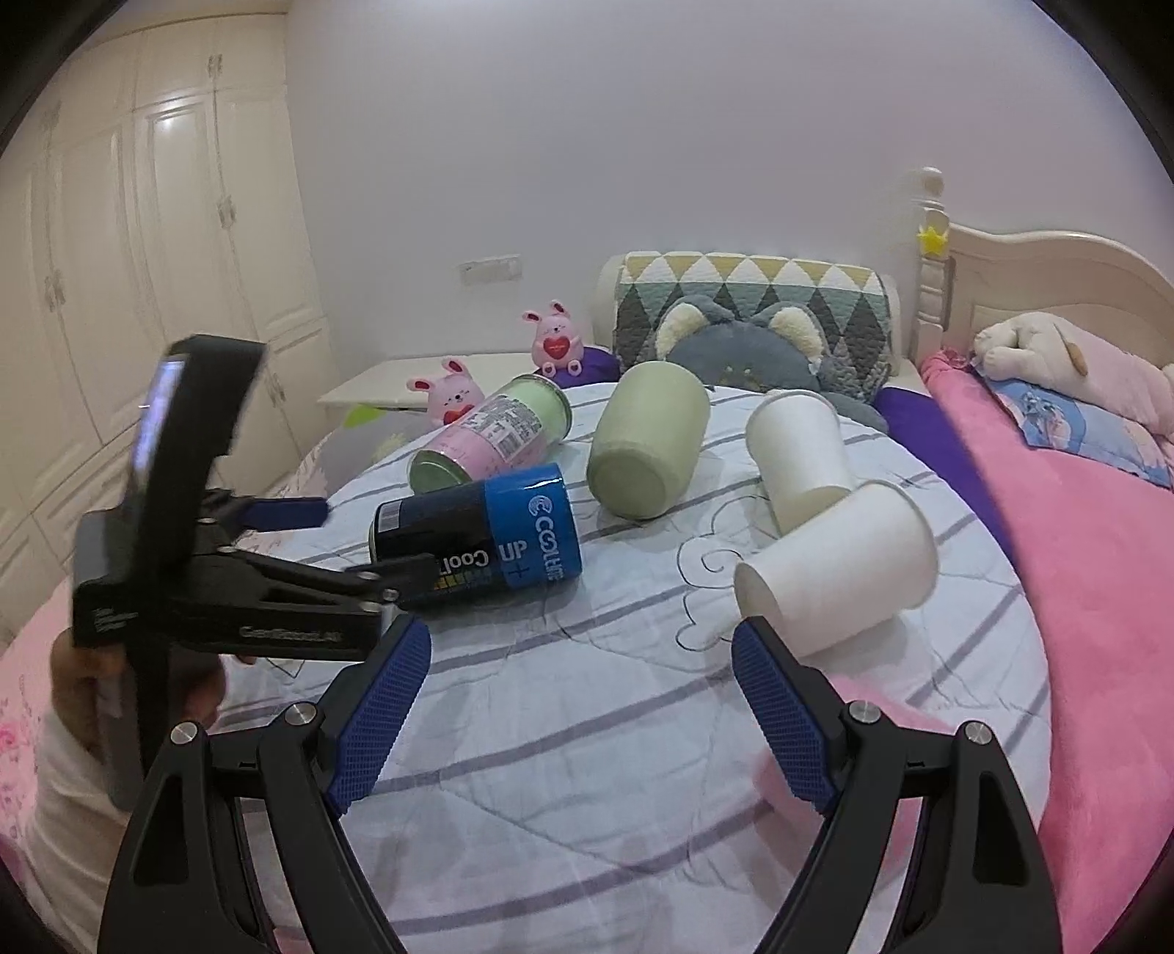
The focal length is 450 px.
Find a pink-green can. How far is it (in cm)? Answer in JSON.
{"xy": [511, 432], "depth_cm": 30.4}
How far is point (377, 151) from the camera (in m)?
1.12
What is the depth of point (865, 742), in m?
0.06
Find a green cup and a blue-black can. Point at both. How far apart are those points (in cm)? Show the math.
Green cup: pixel (646, 448), depth ≈ 26.3 cm
Blue-black can: pixel (495, 534), depth ≈ 22.0 cm
Offset in the image plane ≈ 9.3 cm
Depth offset = 26.3 - 22.0 = 4.3 cm
Distance = √(offset in the image plane² + depth offset²) = √(9.3² + 4.3²) = 10.2 cm
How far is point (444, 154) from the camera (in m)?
1.07
